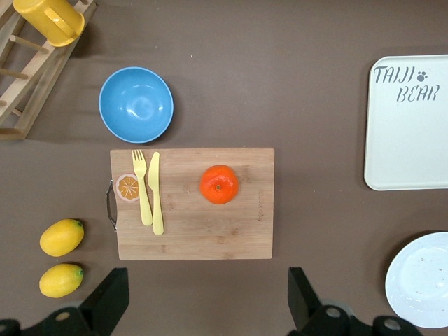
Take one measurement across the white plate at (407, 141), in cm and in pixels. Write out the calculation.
Physical span ~ 26.5 cm
Edge pixels: (406, 56), (406, 189)
Span in pixels = 189 - 56 = 133 px
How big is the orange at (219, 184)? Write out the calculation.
Physical span ~ 7.2 cm
Edge pixels: (219, 165), (219, 204)
Span in pixels = 204 - 165 = 39 px
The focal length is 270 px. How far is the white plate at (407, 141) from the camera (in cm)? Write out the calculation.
Distance from the camera = focal length * physical span / span in pixels = 270 * 26.5 / 133 = 53.8 cm
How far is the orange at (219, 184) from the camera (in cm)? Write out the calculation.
Distance from the camera = focal length * physical span / span in pixels = 270 * 7.2 / 39 = 49.8 cm
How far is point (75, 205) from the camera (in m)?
0.571
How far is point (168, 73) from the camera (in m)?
0.529
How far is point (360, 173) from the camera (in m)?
0.560
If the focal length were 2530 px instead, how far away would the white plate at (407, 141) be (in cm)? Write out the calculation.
Distance from the camera = focal length * physical span / span in pixels = 2530 * 26.5 / 133 = 504.1 cm
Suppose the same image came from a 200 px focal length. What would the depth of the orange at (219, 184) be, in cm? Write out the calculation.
Distance from the camera = focal length * physical span / span in pixels = 200 * 7.2 / 39 = 36.9 cm
